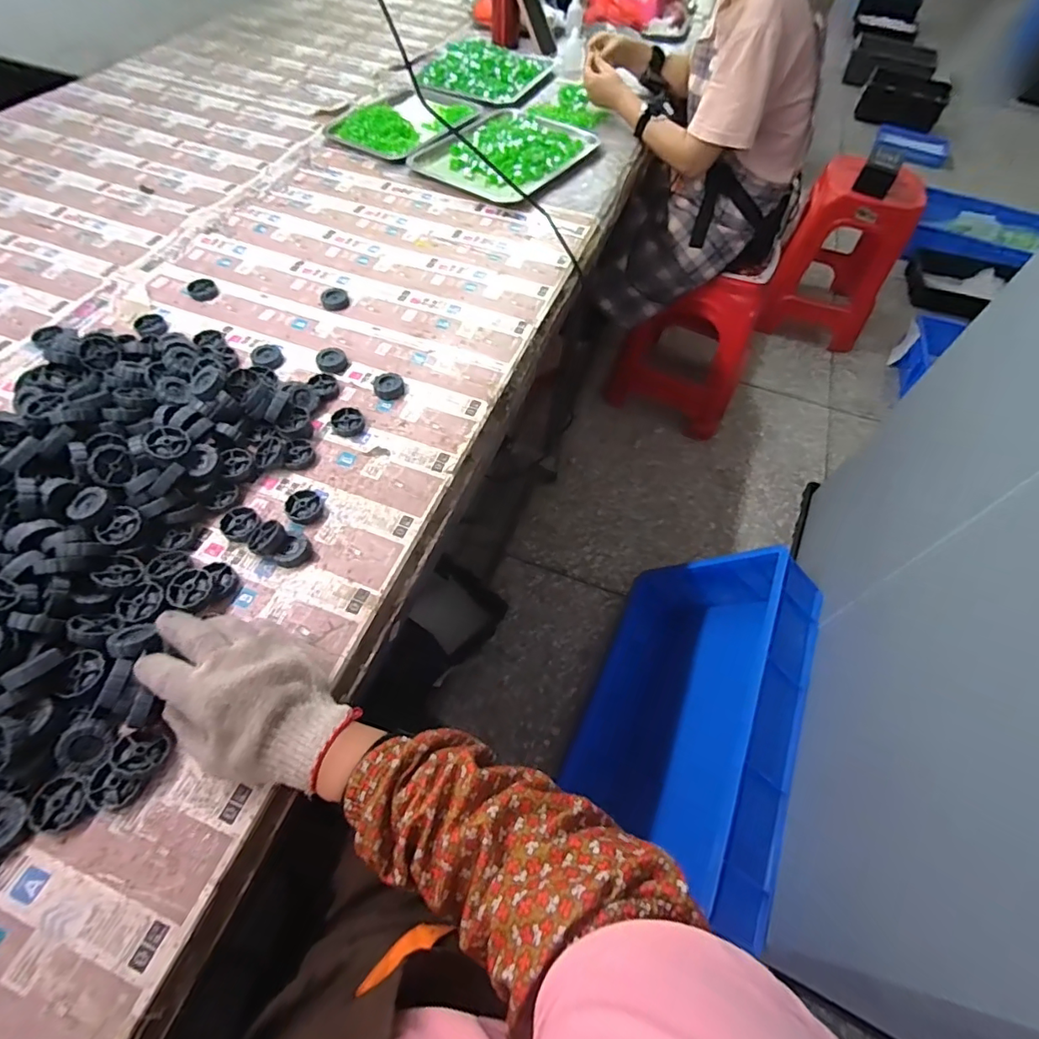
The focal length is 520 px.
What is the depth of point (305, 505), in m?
0.571
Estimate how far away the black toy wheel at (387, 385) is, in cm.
68.1
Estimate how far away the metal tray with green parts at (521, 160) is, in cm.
103.9
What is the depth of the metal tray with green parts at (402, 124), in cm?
109.9
